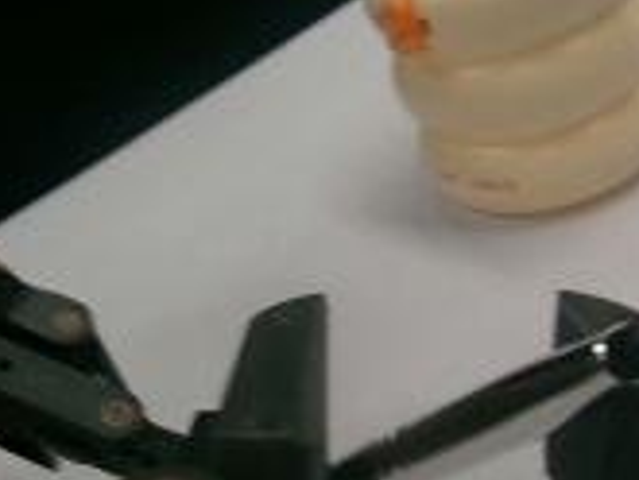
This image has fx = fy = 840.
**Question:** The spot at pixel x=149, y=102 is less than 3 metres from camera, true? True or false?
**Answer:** True

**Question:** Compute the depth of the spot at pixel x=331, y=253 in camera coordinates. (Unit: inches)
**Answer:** 13.8 inches

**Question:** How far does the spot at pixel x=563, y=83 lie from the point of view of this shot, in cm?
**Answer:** 27.7 centimetres

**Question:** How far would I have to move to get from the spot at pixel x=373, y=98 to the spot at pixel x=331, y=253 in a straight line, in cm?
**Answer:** 13.4 centimetres

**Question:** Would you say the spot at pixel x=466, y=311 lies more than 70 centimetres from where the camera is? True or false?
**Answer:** False

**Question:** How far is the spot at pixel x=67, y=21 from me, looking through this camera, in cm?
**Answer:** 119.8 centimetres

